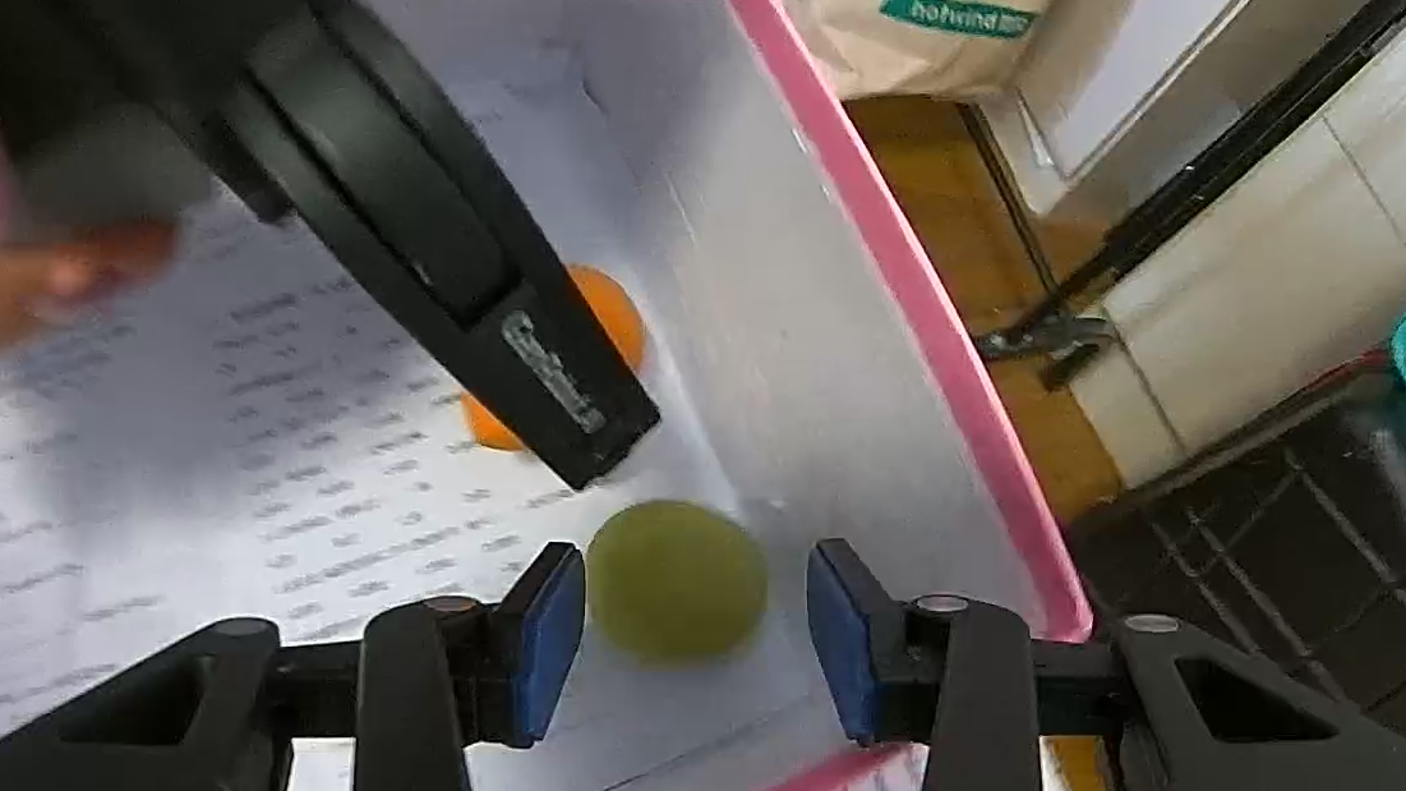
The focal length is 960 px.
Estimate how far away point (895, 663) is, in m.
0.101
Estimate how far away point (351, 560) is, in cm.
21.9
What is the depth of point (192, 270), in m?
0.235
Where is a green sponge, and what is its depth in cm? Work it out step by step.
Location: (678, 582)
Opposite edges: (676, 500), (676, 666)
Apparent size = 666 - 500 = 166 px
True size ≈ 4.0 cm
Depth = focal length × true size / apparent size = 960 × 4.0 / 166 = 23.1 cm
